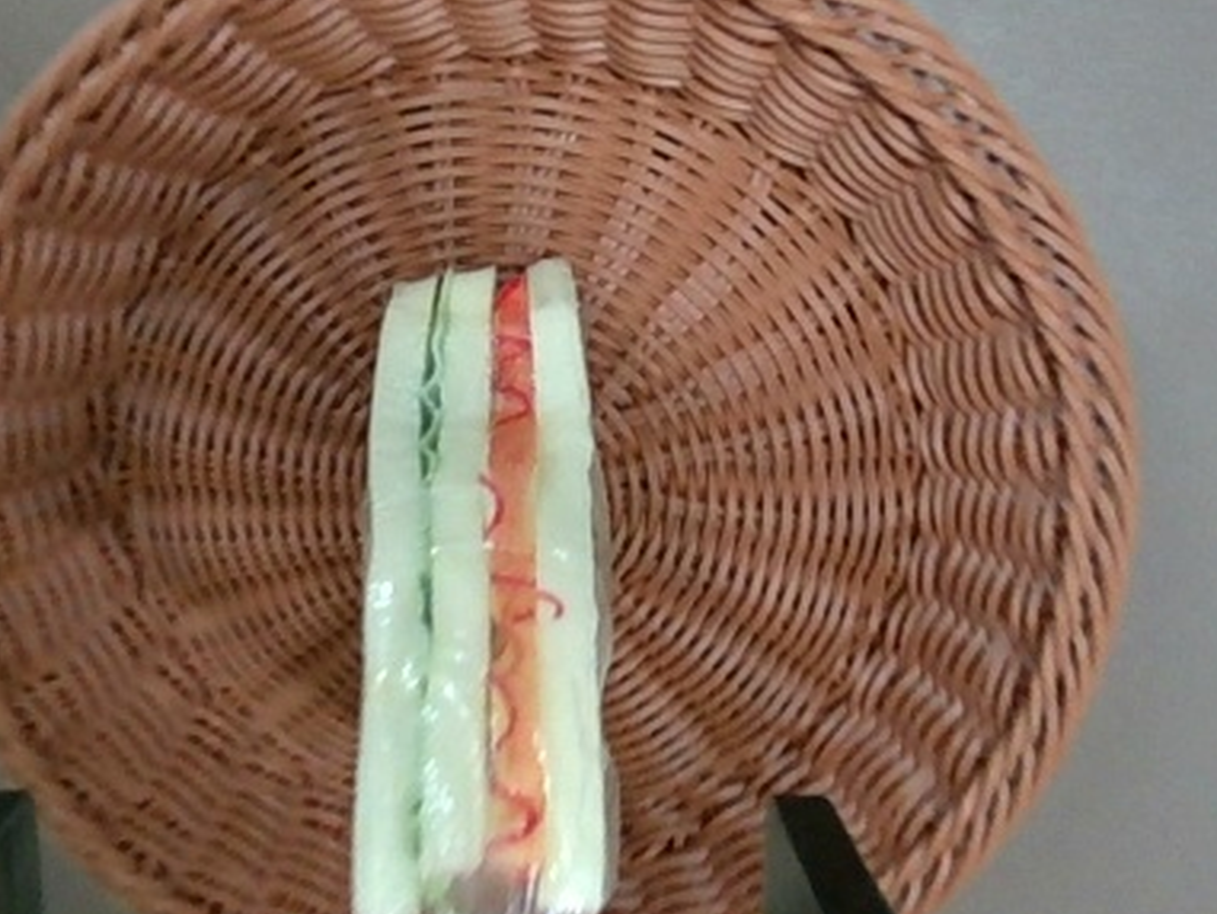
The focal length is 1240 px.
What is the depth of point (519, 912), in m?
0.238
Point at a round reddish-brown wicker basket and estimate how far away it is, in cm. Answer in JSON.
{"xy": [848, 433], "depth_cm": 32.4}
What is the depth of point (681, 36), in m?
0.287
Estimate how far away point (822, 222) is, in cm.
31.7
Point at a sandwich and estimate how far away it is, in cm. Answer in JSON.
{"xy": [487, 608], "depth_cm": 26.1}
